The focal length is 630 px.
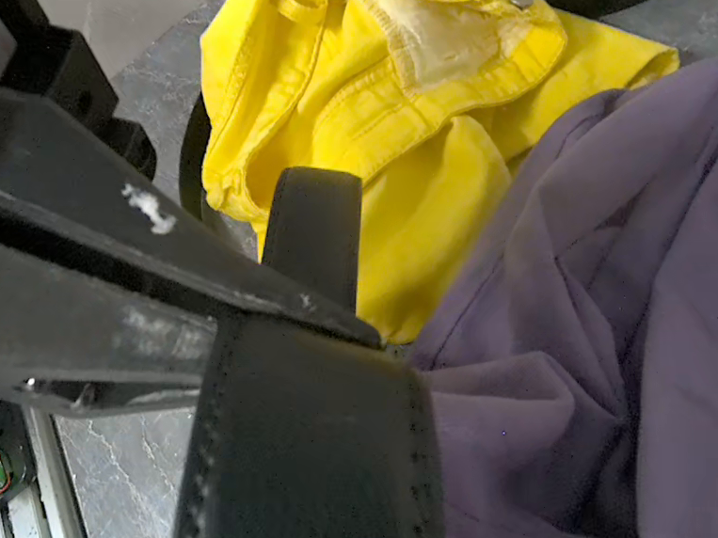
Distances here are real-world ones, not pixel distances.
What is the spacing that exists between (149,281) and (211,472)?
0.034 meters

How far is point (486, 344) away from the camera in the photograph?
0.389m

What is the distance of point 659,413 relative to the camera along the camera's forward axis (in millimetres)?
334

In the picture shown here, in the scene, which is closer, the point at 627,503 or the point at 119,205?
the point at 119,205

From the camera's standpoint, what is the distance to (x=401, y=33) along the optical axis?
42.5 cm

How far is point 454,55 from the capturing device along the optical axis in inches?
17.40

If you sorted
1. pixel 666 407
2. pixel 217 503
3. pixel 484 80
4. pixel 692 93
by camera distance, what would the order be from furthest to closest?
pixel 484 80
pixel 692 93
pixel 666 407
pixel 217 503

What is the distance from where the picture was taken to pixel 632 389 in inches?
14.05

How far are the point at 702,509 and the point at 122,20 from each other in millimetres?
691

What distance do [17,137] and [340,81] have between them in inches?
13.47

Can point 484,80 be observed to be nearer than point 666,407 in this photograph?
No

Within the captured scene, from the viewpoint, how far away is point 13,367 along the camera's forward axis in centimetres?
9.4

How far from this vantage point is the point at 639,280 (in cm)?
37.1

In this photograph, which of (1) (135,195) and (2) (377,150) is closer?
(1) (135,195)

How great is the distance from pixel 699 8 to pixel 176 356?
1.583 feet

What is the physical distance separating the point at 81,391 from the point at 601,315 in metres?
0.316

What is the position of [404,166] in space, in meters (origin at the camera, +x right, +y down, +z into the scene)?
(0.026, -0.062, 0.412)

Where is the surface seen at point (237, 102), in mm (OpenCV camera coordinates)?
(-90, -112, 445)

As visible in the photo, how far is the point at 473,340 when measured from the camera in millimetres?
391

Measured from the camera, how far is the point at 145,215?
0.335ft

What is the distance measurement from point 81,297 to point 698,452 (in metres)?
0.311

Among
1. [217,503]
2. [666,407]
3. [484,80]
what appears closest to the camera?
[217,503]

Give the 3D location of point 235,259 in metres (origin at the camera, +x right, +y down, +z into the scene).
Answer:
(-0.023, -0.002, 0.112)
